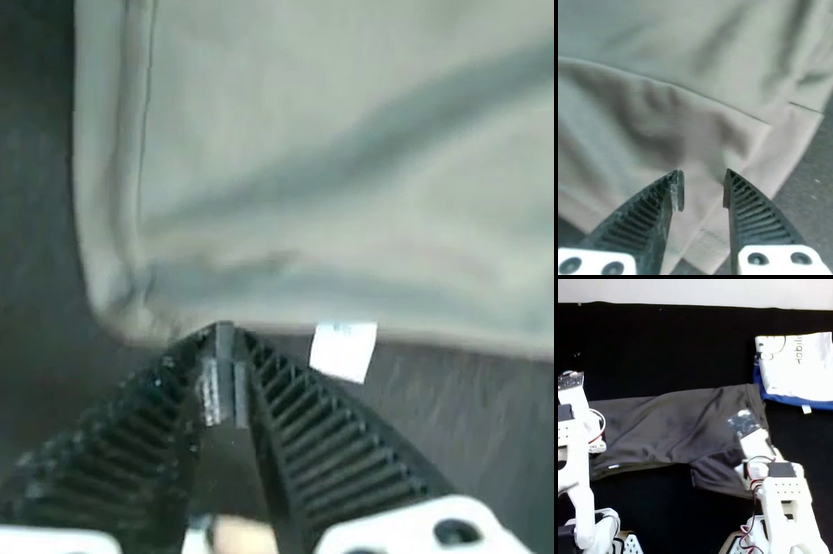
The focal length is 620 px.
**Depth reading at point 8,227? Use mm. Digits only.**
201

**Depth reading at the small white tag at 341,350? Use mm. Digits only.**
201

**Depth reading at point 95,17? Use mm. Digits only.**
180

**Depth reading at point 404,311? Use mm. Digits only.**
195

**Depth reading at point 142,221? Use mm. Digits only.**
194

